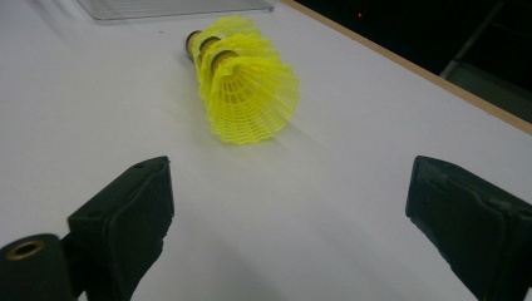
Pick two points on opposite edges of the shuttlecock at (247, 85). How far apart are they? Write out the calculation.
Real size: about 9.3 cm
Edges: (228, 25), (265, 138)
Size in the image = sqrt((265 - 228)^2 + (138 - 25)^2) = 119 px
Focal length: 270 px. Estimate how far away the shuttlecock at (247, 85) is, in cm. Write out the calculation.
Distance from the camera = focal length * real size / size in the image = 270 * 9.3 / 119 = 21.1 cm
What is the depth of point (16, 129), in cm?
16.3
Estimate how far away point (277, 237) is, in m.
0.15
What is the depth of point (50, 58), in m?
0.22
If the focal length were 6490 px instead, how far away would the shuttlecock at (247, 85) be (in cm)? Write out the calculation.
Distance from the camera = focal length * real size / size in the image = 6490 * 9.3 / 119 = 507.2 cm
